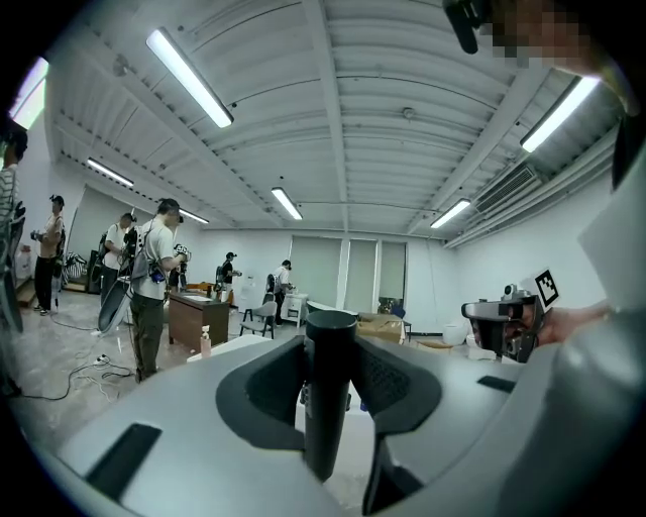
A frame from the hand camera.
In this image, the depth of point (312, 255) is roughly 4.60 m.
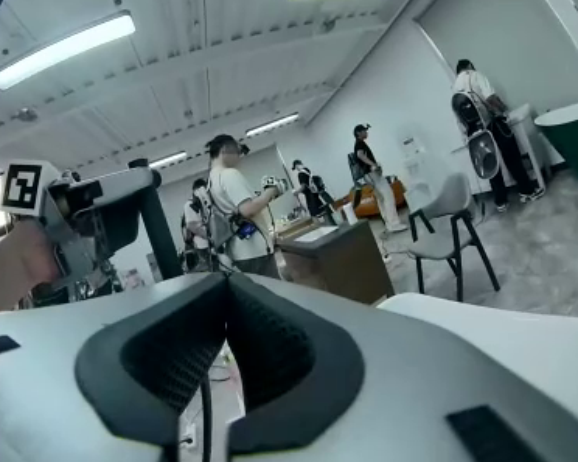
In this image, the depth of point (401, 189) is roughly 4.44 m.
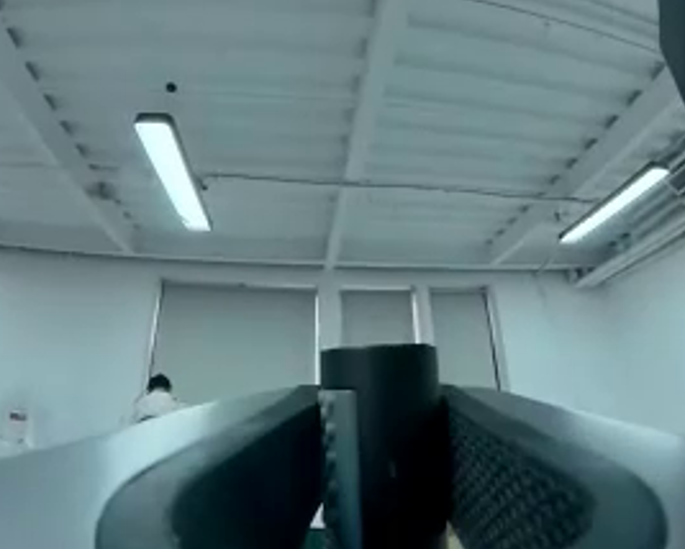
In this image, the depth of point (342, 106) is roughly 2.05 m.
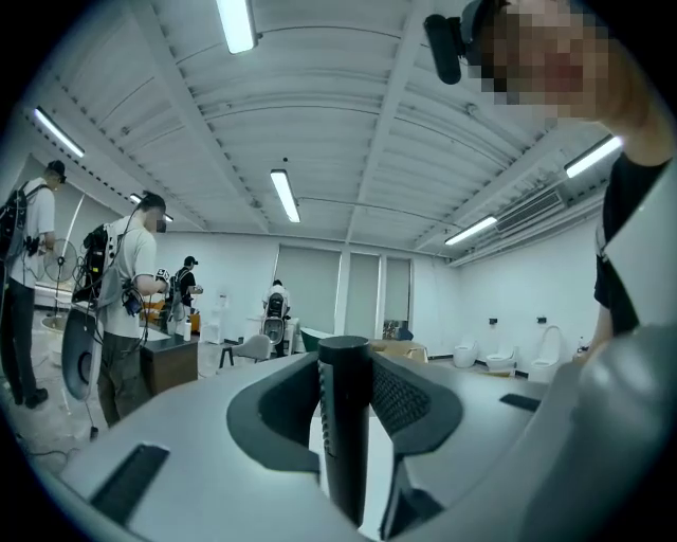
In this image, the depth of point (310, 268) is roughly 3.90 m.
